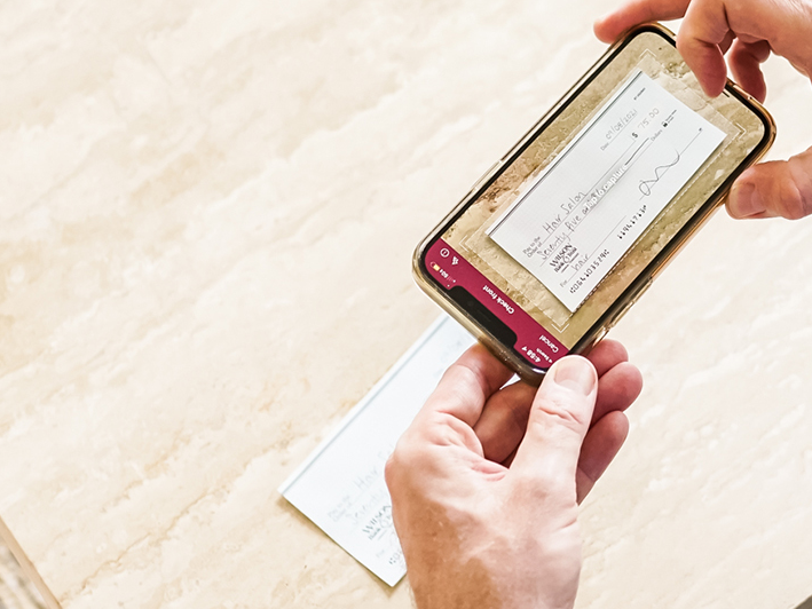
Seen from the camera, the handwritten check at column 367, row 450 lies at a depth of 57.1 cm.
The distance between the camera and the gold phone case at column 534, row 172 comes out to 56.3 cm.
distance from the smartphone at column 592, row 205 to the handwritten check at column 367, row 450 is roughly 14.6 cm
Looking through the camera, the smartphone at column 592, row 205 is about 55.4 cm away.
